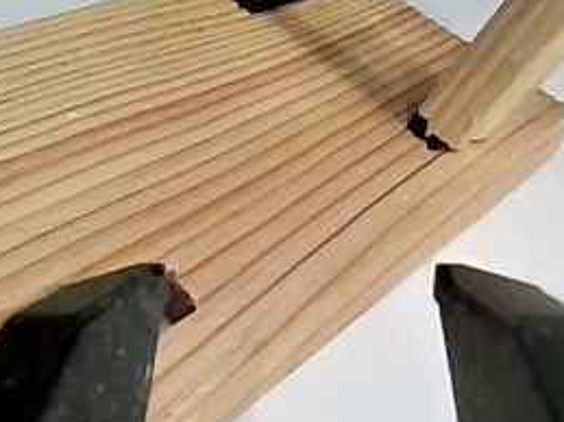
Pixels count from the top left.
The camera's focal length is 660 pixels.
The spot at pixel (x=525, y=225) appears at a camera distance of 22.0cm.
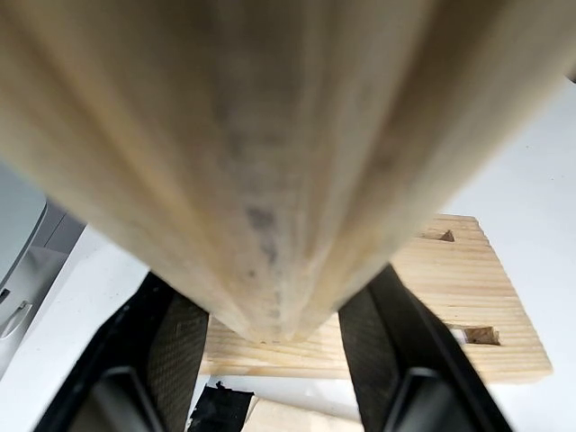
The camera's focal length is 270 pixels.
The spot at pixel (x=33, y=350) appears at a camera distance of 17.1cm.
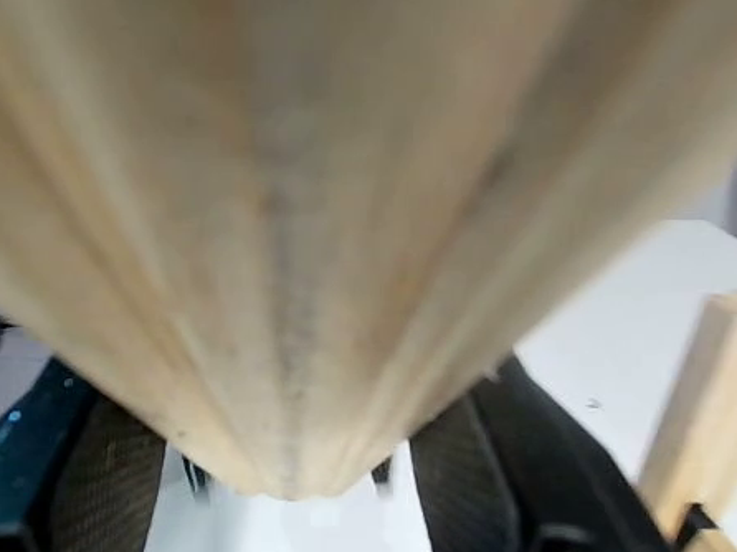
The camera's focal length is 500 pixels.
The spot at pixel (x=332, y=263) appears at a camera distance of 4.2cm.
